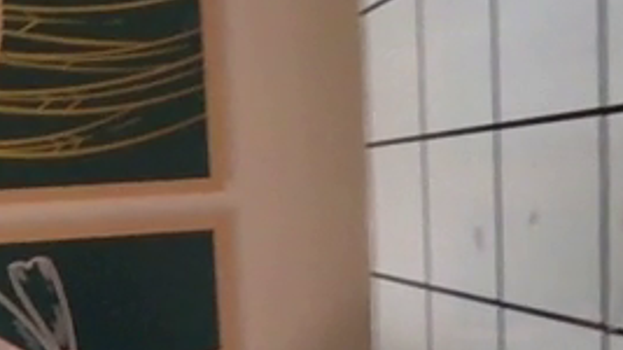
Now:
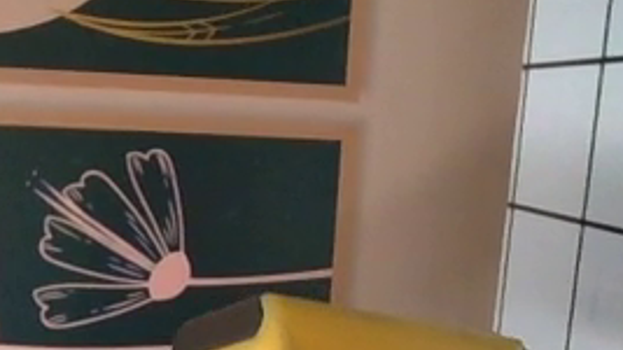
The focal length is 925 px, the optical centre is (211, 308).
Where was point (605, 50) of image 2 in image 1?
[423, 128]
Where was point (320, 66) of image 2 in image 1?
[184, 162]
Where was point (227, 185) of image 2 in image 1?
[109, 284]
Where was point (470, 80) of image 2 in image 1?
[327, 160]
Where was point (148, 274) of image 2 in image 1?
out of view
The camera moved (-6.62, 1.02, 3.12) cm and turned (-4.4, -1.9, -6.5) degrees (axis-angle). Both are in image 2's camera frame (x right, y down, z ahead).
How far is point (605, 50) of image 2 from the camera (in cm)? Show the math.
In image 1: (423, 128)
Lens distortion: small
Without the rotation = (423, 128) rotated by (4.4, 1.9, 6.5) degrees = (483, 79)
Shift in x = 483 − 605 = -122 px
Pixels from centre = 483 − 211 = 272 px
Depth = (focal length × move right − pixels from centre × move ahead) ÷ shift = (925 × (-6.62) − 272 × 3.12) ÷ (-122) = (-6123.5 − 848.64) ÷ (-122) = -6972.14 ÷ (-122) = 57.1 cm
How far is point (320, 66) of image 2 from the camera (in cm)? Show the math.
In image 1: (184, 162)
Lens distortion: small
Without the rotation = (184, 162) rotated by (4.4, 1.9, 6.5) degrees = (235, 88)
Shift in x = 235 − 320 = -85 px
Pixels from centre = 235 − 211 = 24 px
Depth = (focal length × move right − pixels from centre × move ahead) ÷ shift = (925 × (-6.62) − 24 × 3.12) ÷ (-85) = (-6123.5 − 74.88) ÷ (-85) = -6198.38 ÷ (-85) = 72.9 cm
